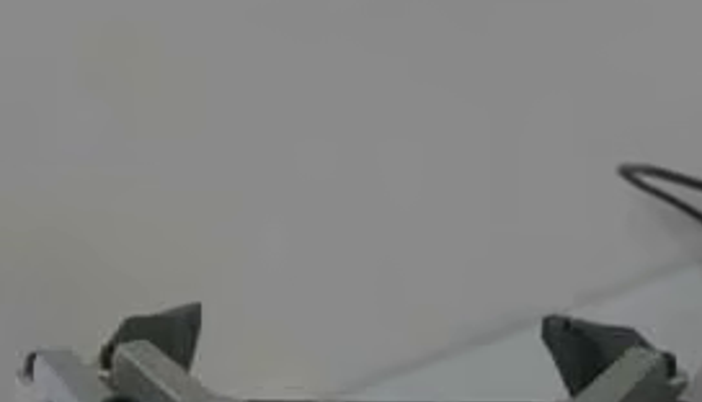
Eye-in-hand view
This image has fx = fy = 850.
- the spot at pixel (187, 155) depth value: 67.7 cm
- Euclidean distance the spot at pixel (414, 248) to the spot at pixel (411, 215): 2.9 cm
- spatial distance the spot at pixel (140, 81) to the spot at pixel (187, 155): 7.0 cm
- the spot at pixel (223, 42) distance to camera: 64.8 cm
